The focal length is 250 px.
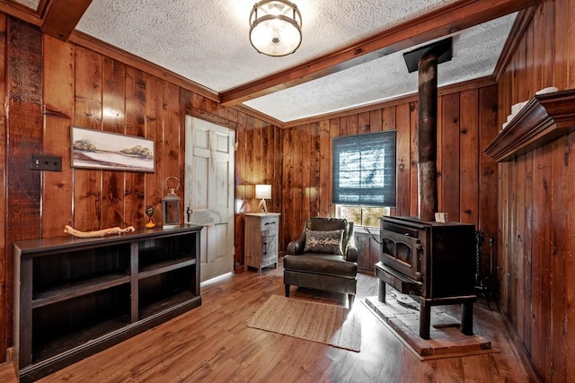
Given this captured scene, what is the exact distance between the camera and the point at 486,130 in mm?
2973

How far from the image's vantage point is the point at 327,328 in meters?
2.21

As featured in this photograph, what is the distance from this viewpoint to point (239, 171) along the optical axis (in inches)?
153

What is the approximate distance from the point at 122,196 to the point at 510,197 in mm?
3730

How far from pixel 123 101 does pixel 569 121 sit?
3278mm

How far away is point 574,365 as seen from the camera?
1.21 metres

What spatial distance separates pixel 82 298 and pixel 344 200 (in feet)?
11.2

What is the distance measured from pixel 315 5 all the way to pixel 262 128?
2.69m

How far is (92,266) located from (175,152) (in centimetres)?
143

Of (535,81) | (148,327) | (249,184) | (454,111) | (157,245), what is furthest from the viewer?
(249,184)

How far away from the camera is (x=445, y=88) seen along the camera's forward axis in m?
3.18

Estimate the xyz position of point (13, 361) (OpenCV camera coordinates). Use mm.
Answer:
(-1985, 1232, 1781)

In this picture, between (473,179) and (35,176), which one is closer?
(35,176)

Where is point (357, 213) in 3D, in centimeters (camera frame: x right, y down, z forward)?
(115, 36, 406)

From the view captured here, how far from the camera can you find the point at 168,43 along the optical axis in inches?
88.6

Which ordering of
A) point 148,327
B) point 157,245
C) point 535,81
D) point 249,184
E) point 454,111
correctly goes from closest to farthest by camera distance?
point 535,81 < point 148,327 < point 157,245 < point 454,111 < point 249,184

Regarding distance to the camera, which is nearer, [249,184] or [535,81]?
[535,81]

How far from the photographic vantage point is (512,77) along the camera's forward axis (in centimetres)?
229

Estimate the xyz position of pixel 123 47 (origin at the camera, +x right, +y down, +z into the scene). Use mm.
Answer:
(-1558, -1366, 2332)

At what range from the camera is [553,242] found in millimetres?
1441

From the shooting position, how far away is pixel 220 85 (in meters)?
3.19

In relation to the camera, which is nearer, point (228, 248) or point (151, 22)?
point (151, 22)

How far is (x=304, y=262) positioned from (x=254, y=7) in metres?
2.41
